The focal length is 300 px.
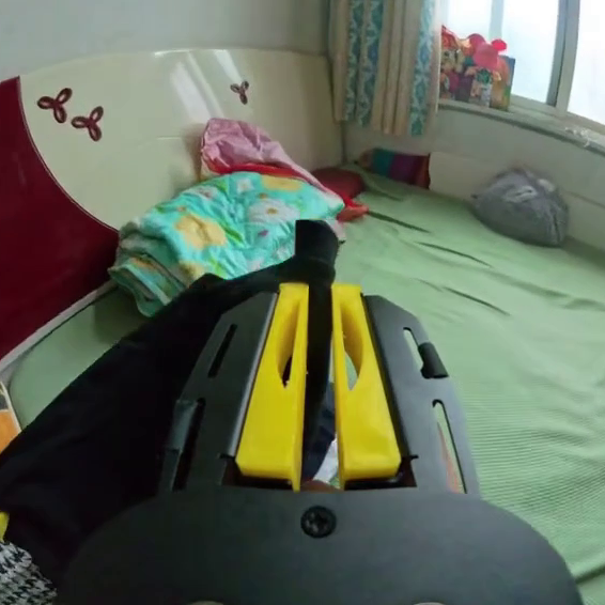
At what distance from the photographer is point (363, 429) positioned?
0.067m

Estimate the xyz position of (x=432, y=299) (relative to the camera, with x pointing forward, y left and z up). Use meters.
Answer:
(0.647, -0.298, 0.006)

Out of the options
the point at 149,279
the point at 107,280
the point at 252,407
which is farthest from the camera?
the point at 107,280

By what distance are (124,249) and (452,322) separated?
71.3cm

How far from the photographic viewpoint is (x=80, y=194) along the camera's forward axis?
53.2 cm

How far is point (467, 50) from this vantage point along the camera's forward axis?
0.843 metres

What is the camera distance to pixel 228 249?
1.842 feet

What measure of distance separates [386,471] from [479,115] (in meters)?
1.332

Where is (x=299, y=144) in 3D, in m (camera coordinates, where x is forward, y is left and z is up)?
(1.079, 0.020, 0.615)

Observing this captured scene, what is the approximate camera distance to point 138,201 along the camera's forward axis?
651 mm

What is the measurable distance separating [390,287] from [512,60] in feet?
3.850

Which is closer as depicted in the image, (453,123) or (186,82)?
(186,82)

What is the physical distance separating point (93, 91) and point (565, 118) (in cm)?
164.7

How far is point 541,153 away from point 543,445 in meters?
1.087

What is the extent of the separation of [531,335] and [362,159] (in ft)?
3.610

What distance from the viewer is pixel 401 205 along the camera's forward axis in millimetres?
1049

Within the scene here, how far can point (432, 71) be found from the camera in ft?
2.918

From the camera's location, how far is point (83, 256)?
1.894 feet

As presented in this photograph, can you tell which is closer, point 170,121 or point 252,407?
point 252,407

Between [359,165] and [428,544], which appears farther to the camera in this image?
[359,165]

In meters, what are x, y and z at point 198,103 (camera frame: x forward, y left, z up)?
(0.695, 0.298, 0.541)

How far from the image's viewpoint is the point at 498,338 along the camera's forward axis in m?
0.541

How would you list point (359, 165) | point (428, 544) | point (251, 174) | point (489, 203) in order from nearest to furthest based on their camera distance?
point (428, 544) → point (251, 174) → point (489, 203) → point (359, 165)
